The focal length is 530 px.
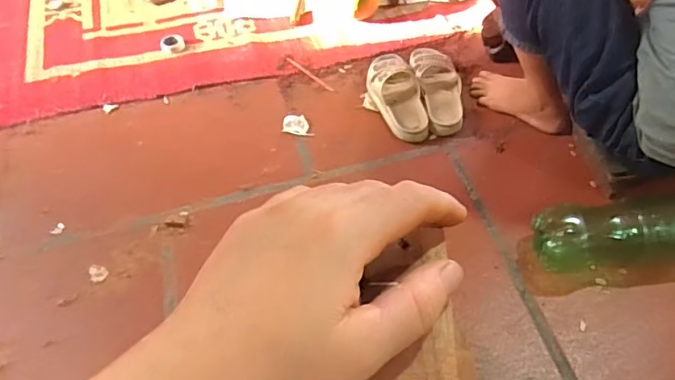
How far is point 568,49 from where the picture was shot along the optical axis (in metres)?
0.721

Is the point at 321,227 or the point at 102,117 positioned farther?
the point at 102,117

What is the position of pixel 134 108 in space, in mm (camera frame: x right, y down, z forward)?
(-398, -165, 1106)

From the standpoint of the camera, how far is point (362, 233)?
0.675 feet

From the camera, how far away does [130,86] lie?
1145 mm

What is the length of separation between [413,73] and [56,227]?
685 mm

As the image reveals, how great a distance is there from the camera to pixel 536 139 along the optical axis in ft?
3.161

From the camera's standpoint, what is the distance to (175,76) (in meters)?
1.160

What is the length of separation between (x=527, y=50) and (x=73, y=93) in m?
0.899

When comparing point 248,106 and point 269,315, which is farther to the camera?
point 248,106

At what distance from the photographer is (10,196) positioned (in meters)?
0.996

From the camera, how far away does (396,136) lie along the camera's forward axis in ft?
3.282

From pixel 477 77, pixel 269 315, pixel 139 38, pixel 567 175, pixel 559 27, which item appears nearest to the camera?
pixel 269 315

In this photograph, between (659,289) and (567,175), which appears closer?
(659,289)

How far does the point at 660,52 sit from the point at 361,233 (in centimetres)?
66.1

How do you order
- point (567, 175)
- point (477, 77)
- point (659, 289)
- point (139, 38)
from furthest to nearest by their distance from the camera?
point (139, 38)
point (477, 77)
point (567, 175)
point (659, 289)

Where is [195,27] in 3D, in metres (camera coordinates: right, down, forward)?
(-0.323, -0.380, 1.257)

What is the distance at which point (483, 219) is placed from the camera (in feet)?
2.889

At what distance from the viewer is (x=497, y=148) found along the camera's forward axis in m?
0.968

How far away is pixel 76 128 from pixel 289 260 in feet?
3.314

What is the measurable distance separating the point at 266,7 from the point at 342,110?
1.289ft

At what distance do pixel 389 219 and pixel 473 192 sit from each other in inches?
29.17

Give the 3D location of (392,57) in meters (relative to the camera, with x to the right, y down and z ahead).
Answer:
(0.119, -0.279, 1.094)
